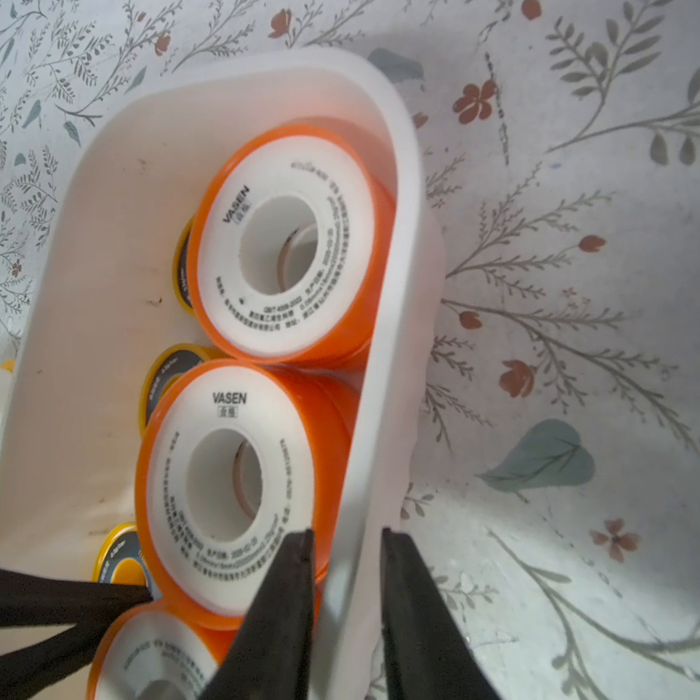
**Question:** For alignment with the orange spool near column 320, row 310, how should the TCP move sideways and vertically in the tool frame?
1) 0.8 cm to the left, then 3.8 cm down 2) 0.8 cm to the left, then 3.8 cm up
**Answer:** 2) 0.8 cm to the left, then 3.8 cm up

**Question:** How distant is the yellow sealing tape spool near column 156, row 379 from the gripper fingertips?
1) 13.8 cm 2) 25.0 cm 3) 45.0 cm
**Answer:** 1) 13.8 cm

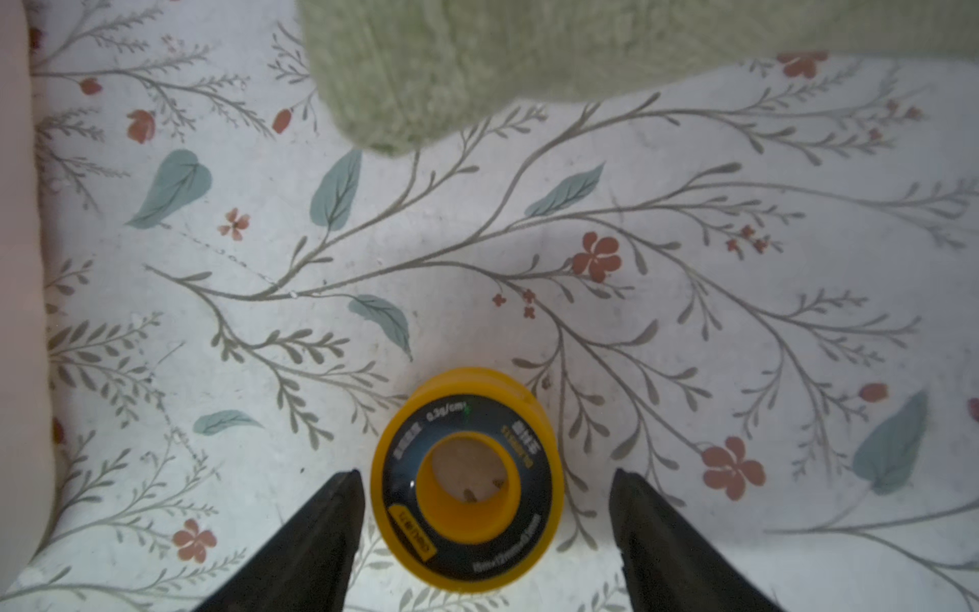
**Question:** For alignment with the yellow spool near column 467, row 546, how should the TCP move sideways and vertically in the tool frame in cm?
**Answer:** 0.5 cm to the left, then 1.2 cm down

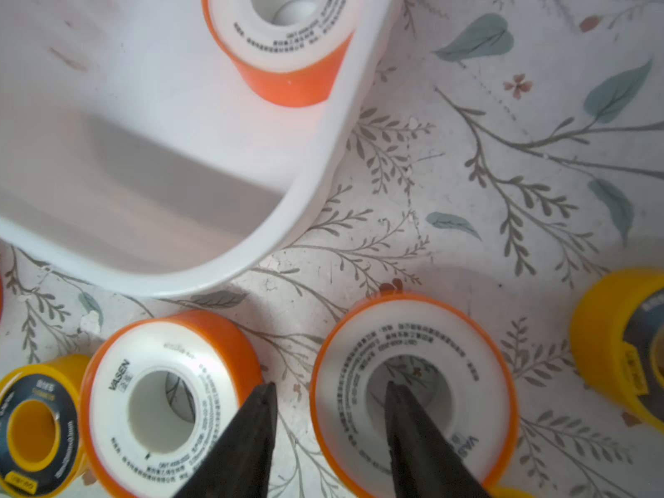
**Question:** For alignment with the yellow spool near column 641, row 306, how should the TCP move sideways and vertically in the tool frame?
1) 10.9 cm to the left, then 2.6 cm down 2) 10.9 cm to the left, then 2.6 cm up 3) 10.9 cm to the right, then 2.6 cm down 4) 10.9 cm to the right, then 2.6 cm up
**Answer:** 4) 10.9 cm to the right, then 2.6 cm up

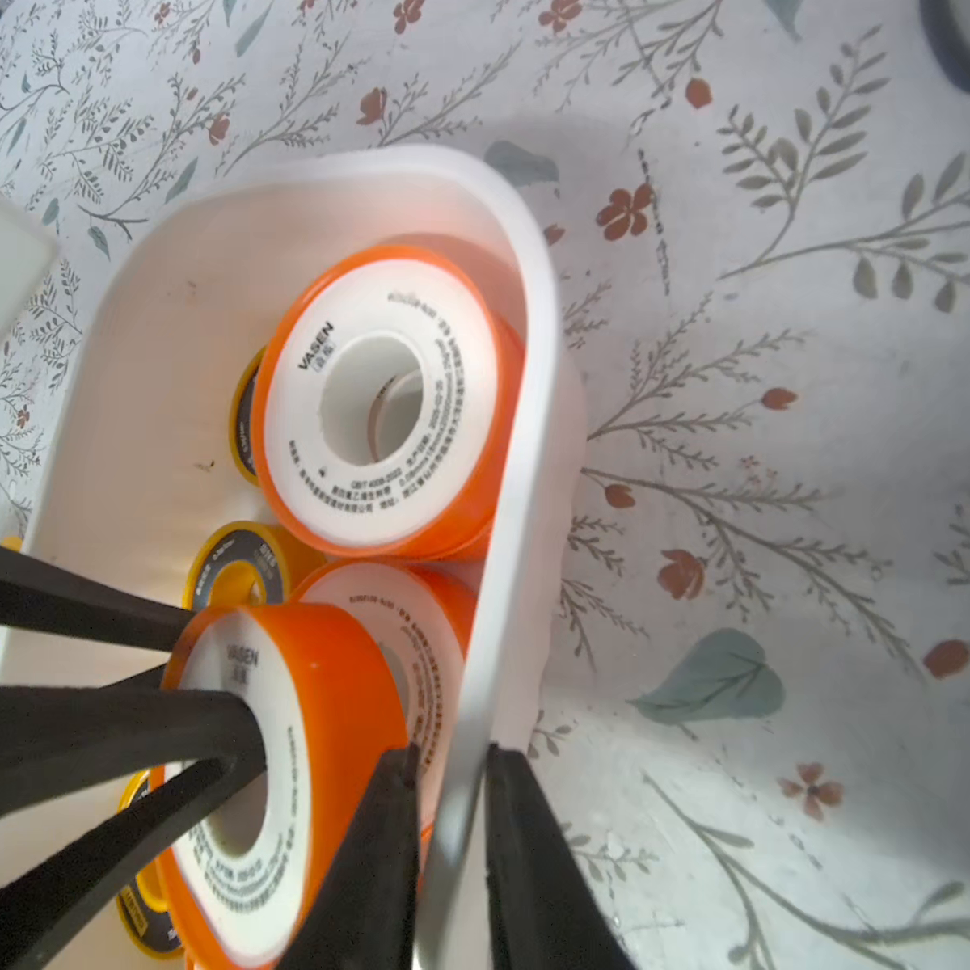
**Question:** For alignment with the orange spool near column 394, row 288, how should the TCP move sideways and vertically in the tool frame?
1) 1.4 cm to the left, then 6.7 cm down 2) 1.4 cm to the left, then 6.7 cm up
**Answer:** 2) 1.4 cm to the left, then 6.7 cm up

